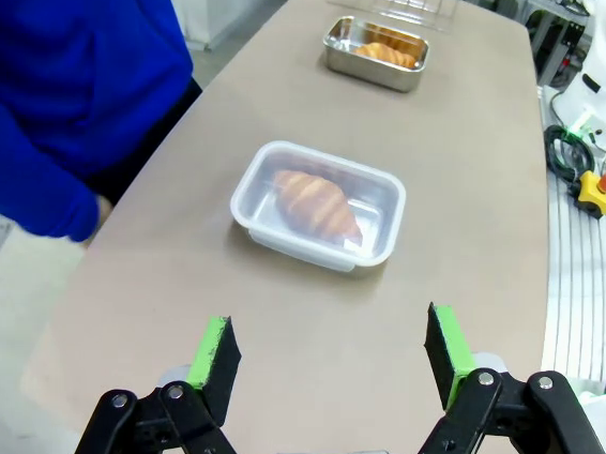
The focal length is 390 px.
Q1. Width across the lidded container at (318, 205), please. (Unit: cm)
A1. About 13.3 centimeters

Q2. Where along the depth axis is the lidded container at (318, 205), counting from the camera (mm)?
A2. About 472 millimeters

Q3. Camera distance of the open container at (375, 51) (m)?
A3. About 0.660 meters

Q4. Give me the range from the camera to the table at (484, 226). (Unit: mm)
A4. About 524 millimeters

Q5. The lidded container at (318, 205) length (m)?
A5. About 0.197 meters

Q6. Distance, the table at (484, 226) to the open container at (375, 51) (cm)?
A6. About 36.5 centimeters

